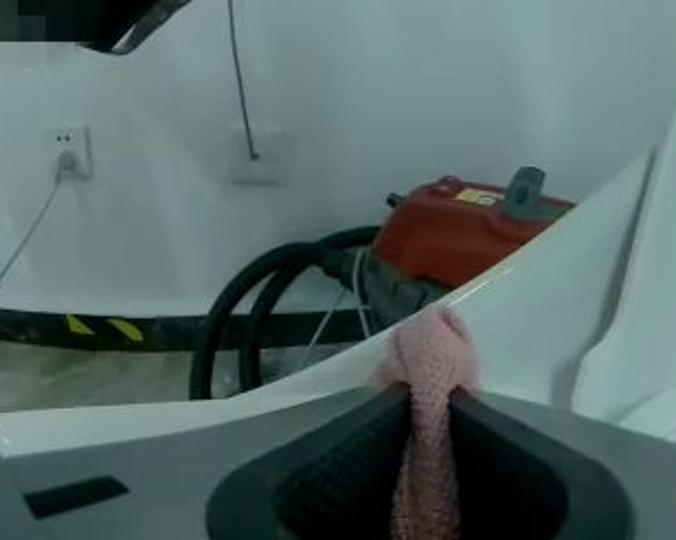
Query: Say whether pixel column 413, row 42 sits closer to the lens than pixel column 652, row 222 does. (yes/no)
Result: No
Query: Can you see a red vacuum? (yes/no)
Result: Yes
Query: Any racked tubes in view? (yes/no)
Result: No
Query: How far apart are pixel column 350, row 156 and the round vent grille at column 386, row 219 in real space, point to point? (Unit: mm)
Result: Round vent grille not found
